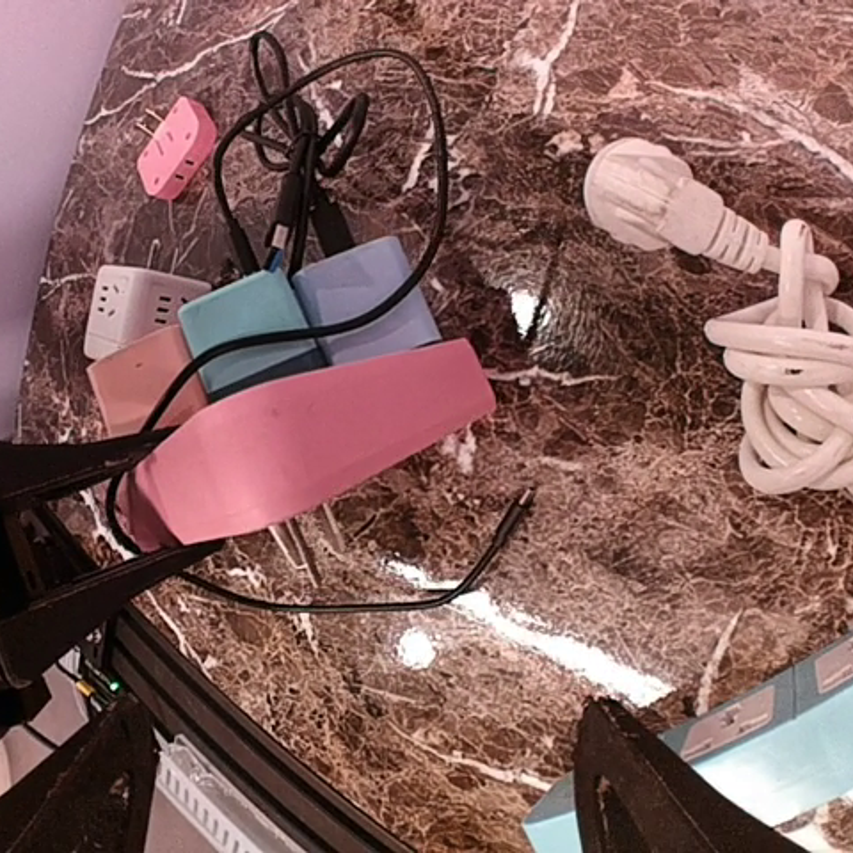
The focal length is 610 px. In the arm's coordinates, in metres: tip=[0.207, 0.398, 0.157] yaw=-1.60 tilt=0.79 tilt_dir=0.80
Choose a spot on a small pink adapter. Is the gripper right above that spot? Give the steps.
Small pink adapter: pixel (182, 143)
Going straight down, the gripper lands at: (606, 583)
Error right in the image ≈ -0.249 m
Error up in the image ≈ 0.255 m
Image right, in the arm's axes = (cos(yaw), sin(yaw)) = (cos(-1.60), sin(-1.60)) = (-0.029, -1.000)
Image up, in the arm's axes = (-sin(yaw), cos(yaw)) = (1.000, -0.029)
Move = error right × image right + error up × image up = -0.249 × (-0.029, -1.000) + 0.255 × (1.000, -0.029) = (0.262, 0.242) m
Target = tip + move = (0.207, 0.398) + (0.262, 0.242) = (0.469, 0.640) m
Distance to move = √(0.262² + 0.242²) = 0.357 m
Lined up (within 0.02 m)? 0.357 ≥ 0.02, so no
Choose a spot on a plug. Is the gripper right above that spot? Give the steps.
Plug: pixel (135, 301)
Going straight down, the gripper lands at: (606, 583)
Error right in the image ≈ -0.226 m
Error up in the image ≈ 0.133 m
Image right, in the arm's axes = (cos(yaw), sin(yaw)) = (cos(-1.60), sin(-1.60)) = (-0.029, -1.000)
Image up, in the arm's axes = (-sin(yaw), cos(yaw)) = (1.000, -0.029)
Move = error right × image right + error up × image up = -0.226 × (-0.029, -1.000) + 0.133 × (1.000, -0.029) = (0.140, 0.222) m
Target = tip + move = (0.207, 0.398) + (0.140, 0.222) = (0.347, 0.620) m
Distance to move = √(0.140² + 0.222²) = 0.262 m
Lined up (within 0.02 m)? 0.262 ≥ 0.02, so no
